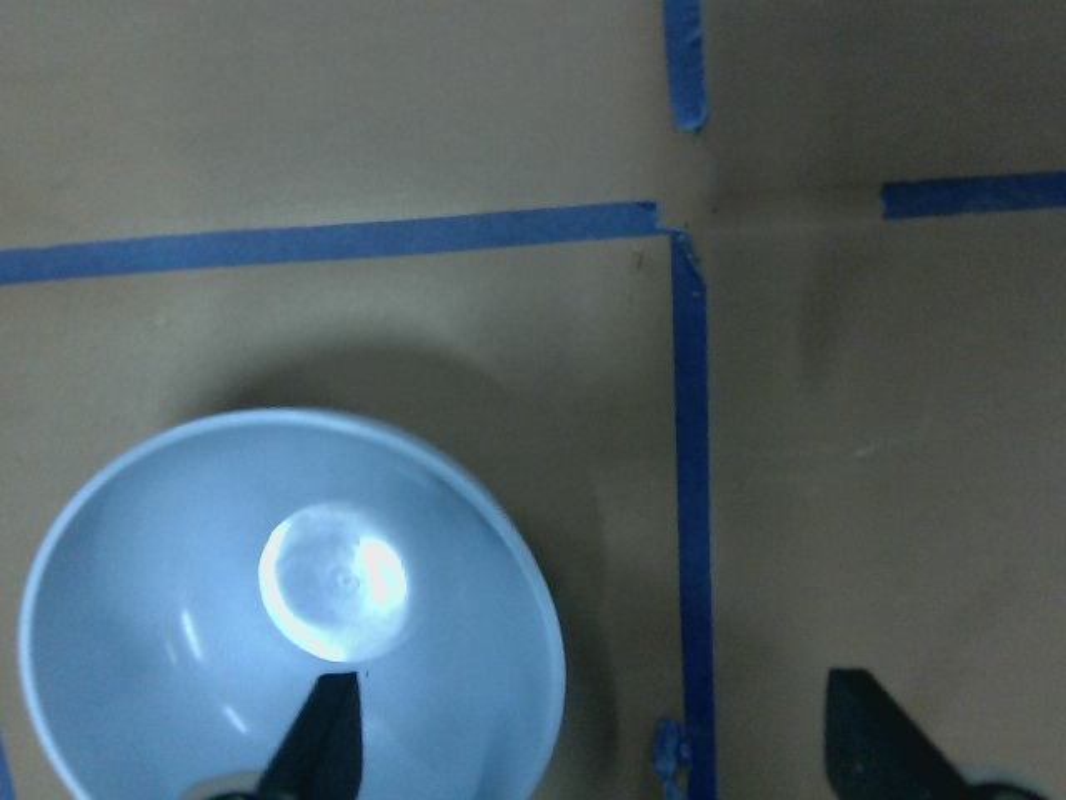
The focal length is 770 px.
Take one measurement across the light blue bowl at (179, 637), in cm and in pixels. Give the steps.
Real size ≈ 13.2 cm
Edge pixels: (24, 605), (552, 605)
Size in the image = 552 − 24 = 528 px
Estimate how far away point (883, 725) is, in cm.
12.3
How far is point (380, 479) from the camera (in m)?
0.225
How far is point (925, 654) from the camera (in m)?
0.248
